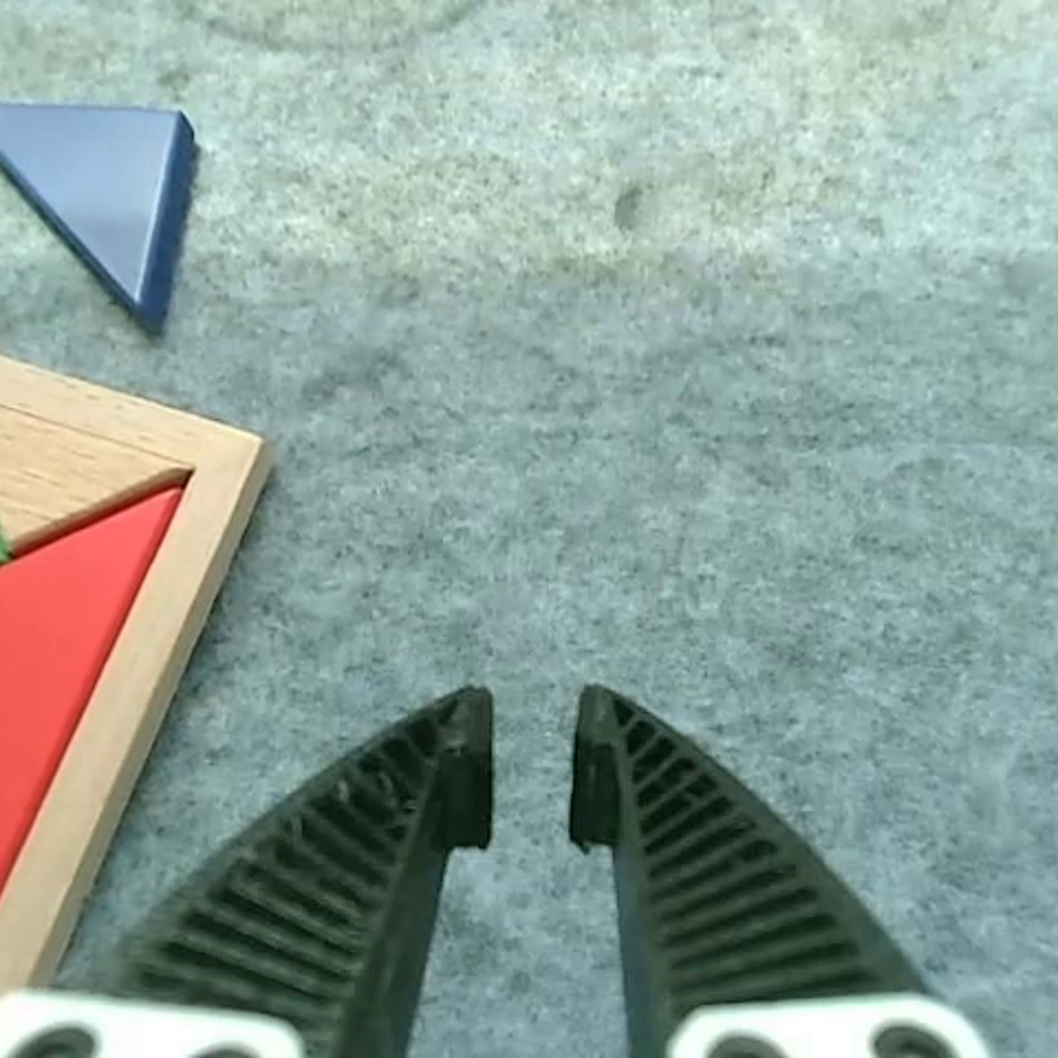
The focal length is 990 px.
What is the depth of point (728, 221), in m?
0.204
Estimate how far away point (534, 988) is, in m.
0.159
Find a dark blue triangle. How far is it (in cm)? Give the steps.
Position in the image: (102, 170)
Opposite edges: (49, 224), (173, 111)
Size in pixels = sqrt((173 - 49)**2 + (224 - 111)**2) = 168 px
Physical size ~ 3.3 cm
Distance from the camera = focal length * physical size / size in pixels = 990 * 3.3 / 168 = 19.4 cm
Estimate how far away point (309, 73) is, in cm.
21.6
